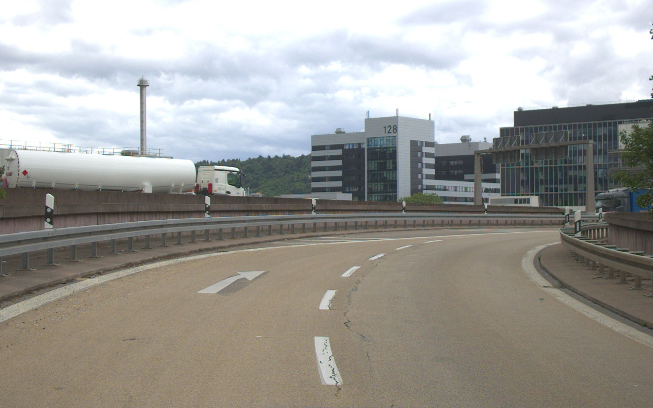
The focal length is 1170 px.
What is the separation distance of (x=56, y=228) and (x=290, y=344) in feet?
26.0

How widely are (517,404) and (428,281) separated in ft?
40.1

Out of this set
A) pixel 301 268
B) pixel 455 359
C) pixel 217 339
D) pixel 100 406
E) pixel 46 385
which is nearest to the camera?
pixel 100 406

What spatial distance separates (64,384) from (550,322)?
7763mm

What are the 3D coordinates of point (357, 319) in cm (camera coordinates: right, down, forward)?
(41, 147, 1436)

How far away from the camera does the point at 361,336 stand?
12.7 meters

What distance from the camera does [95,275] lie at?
1872cm

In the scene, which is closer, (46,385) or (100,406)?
(100,406)

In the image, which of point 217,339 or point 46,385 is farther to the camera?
point 217,339

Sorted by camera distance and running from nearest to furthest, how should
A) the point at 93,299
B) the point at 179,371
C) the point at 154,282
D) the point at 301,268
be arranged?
the point at 179,371, the point at 93,299, the point at 154,282, the point at 301,268

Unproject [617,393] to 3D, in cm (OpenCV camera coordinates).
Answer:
(238, 156, 949)

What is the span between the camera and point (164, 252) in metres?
24.9

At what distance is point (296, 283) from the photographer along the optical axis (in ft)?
63.8

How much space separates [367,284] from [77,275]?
4.93 metres

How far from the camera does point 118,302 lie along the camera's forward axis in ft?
49.4

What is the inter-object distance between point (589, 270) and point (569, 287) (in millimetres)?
2914

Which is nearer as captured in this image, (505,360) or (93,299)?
(505,360)

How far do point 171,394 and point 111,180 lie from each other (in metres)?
57.6

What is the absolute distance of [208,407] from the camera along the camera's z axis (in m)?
8.19

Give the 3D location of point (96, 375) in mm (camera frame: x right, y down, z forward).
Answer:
(-1830, 1406, 9373)

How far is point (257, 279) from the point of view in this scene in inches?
785

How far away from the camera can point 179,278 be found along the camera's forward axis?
62.6 feet

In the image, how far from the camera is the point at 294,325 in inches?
529
